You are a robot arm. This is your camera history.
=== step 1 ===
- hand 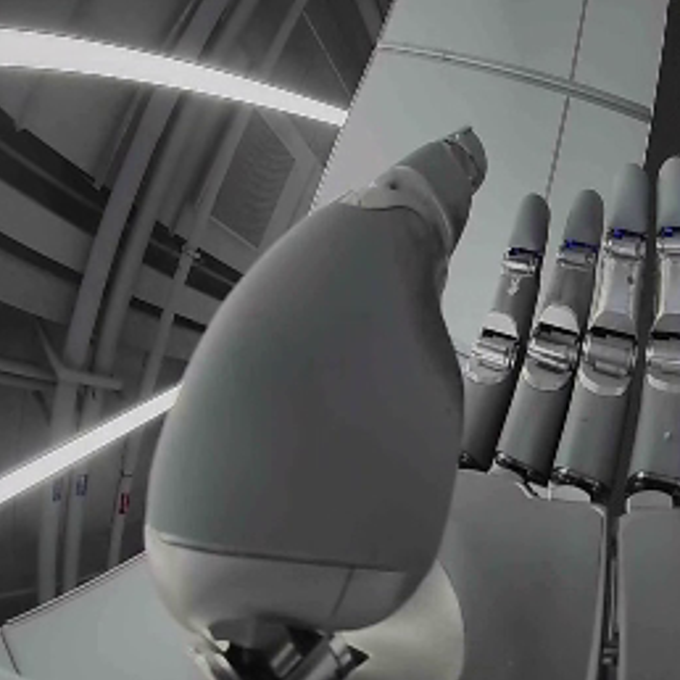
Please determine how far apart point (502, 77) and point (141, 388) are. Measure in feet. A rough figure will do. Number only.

8

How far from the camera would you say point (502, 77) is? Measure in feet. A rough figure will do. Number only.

3

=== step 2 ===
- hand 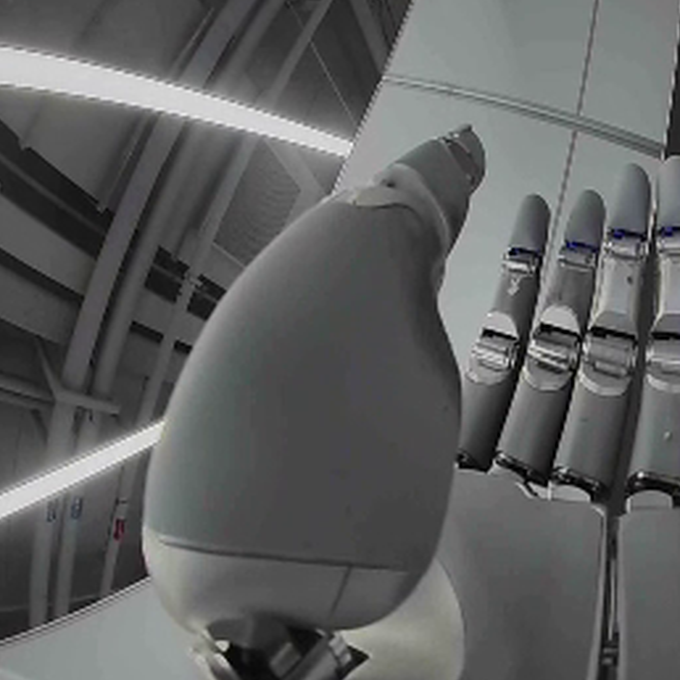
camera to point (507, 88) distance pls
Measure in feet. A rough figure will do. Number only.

4

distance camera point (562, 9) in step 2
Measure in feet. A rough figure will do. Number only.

3

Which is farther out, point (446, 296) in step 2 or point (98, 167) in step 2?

point (98, 167) in step 2

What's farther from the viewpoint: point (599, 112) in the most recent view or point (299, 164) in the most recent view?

point (299, 164) in the most recent view

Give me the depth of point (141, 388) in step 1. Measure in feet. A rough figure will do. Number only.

8

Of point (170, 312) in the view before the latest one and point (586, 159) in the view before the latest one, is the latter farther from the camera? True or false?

false

